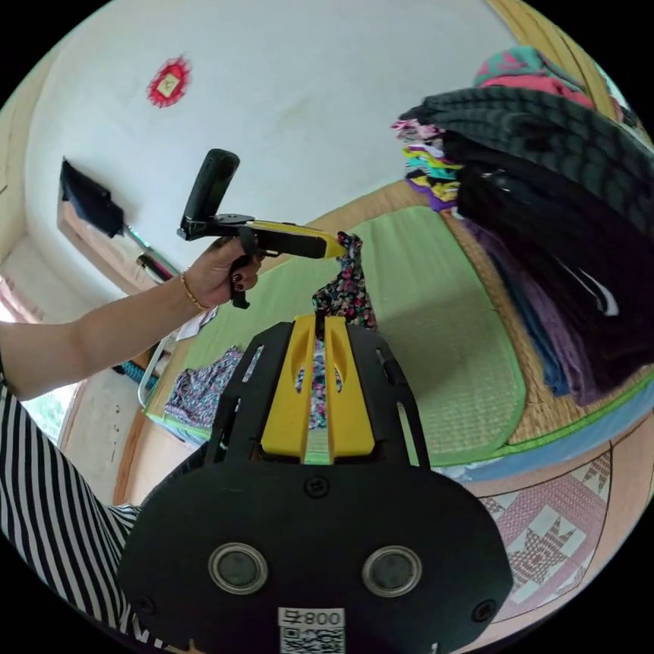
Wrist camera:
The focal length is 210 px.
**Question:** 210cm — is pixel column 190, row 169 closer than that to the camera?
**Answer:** yes

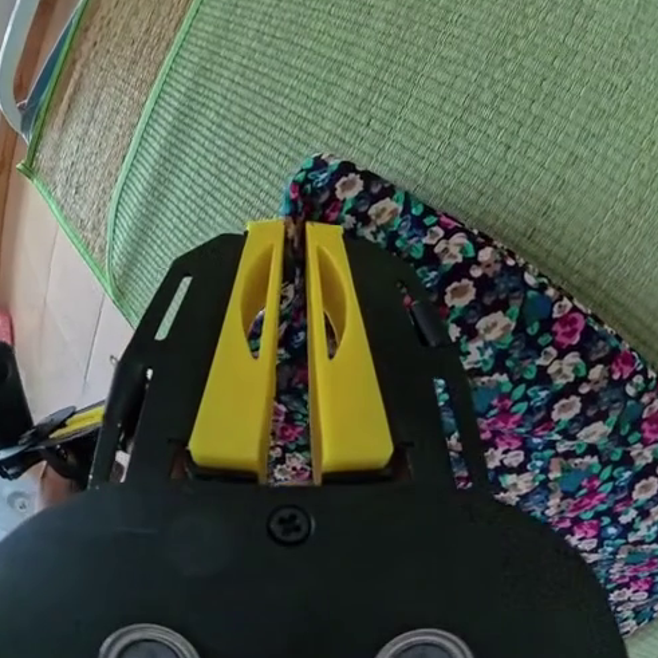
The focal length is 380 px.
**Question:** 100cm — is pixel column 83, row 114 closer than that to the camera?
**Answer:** yes

